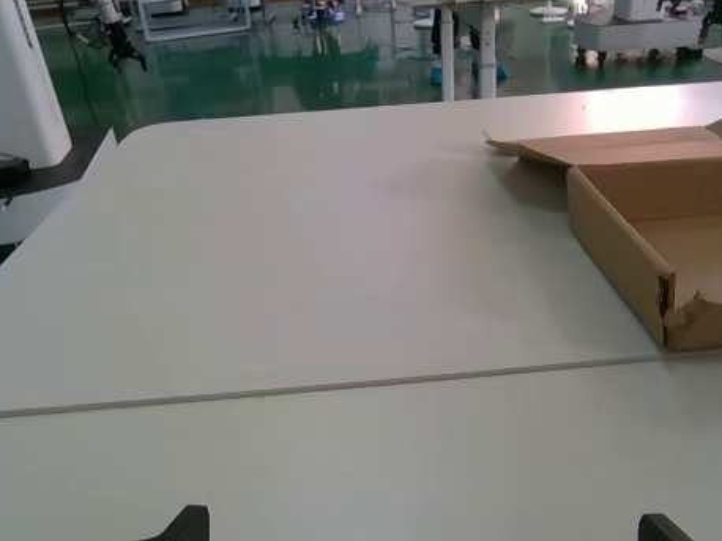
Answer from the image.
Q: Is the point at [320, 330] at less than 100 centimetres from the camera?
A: yes
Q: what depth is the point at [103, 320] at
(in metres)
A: It's roughly 0.465 metres from the lens.
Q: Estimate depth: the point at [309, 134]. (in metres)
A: 0.803 metres, roughly.
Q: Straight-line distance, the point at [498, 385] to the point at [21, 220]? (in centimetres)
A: About 194.8 centimetres, straight-line.
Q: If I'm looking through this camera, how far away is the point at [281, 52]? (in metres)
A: Close to 4.559 metres.
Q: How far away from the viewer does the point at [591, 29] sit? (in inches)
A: The depth is 143.0 inches.
